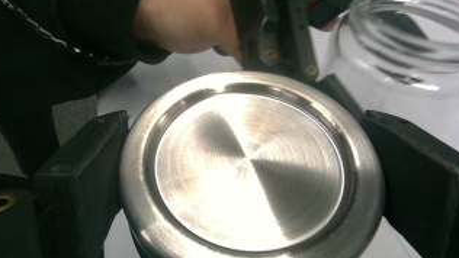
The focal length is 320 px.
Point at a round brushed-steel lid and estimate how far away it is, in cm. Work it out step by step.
Location: (250, 173)
Edge pixels: (121, 179), (382, 179)
Size in the image = 382 - 121 = 261 px
True size: about 6.3 cm
Depth = focal length * true size / size in the image = 320 * 6.3 / 261 = 7.7 cm
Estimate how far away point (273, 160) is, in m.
0.08
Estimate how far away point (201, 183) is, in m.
0.08
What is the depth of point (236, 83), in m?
0.09
